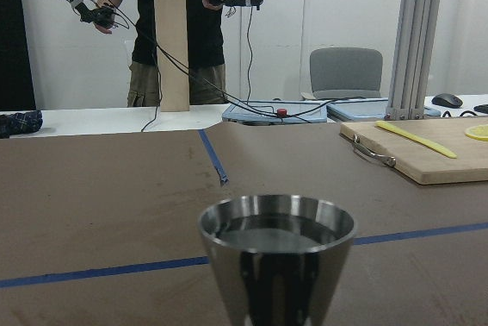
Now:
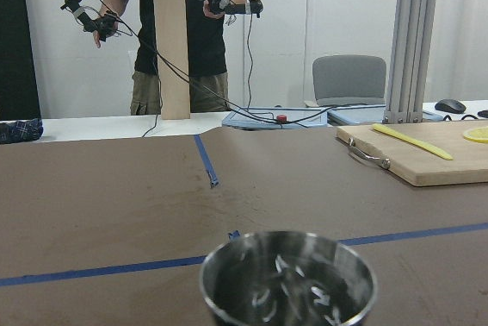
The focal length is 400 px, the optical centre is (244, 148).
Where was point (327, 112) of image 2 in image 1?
[326, 106]
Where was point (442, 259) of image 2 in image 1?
[452, 258]
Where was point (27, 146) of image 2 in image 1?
[29, 139]
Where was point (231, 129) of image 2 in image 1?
[236, 124]
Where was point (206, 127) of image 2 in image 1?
[207, 120]
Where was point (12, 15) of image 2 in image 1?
[6, 3]
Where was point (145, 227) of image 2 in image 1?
[160, 225]
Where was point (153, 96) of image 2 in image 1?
[151, 87]
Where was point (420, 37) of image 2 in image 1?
[423, 35]
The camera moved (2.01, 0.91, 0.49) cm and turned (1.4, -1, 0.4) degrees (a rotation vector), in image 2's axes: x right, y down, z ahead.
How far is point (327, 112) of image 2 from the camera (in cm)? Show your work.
Same point in image 1: (326, 106)
Lens distortion: small
Without the rotation = (326, 106) rotated by (-1.4, 1, -0.4) degrees = (333, 115)
Disparity in x = 333 - 327 = 6 px, too small to triangulate
Estimated depth ≈ 125.9 cm
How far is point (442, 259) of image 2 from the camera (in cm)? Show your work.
Same point in image 1: (452, 258)
Lens distortion: small
Without the rotation = (452, 258) rotated by (-1.4, 1, -0.4) degrees = (463, 268)
Disparity in x = 463 - 442 = 21 px
Pixels from centre = 463 - 244 = 219 px
Depth = (focal length · move right - pixels from centre · move ahead) / disparity = (400 · 2.01 - 219 · 0.49) / 21 = (804 - 107.31) / 21 = 696.69 / 21 = 33.2 cm
